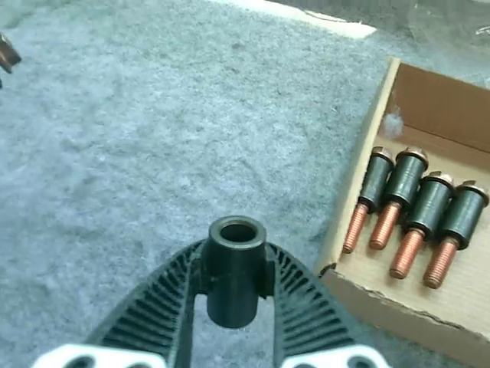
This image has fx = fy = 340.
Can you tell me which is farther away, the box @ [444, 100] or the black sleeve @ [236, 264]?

The box, by depth.

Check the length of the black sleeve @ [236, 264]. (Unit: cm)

Somewhere around 3.9 centimetres.

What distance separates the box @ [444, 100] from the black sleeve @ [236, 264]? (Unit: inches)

The distance is about 7.8 inches.

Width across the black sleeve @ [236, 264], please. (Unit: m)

Probably around 0.022 metres.

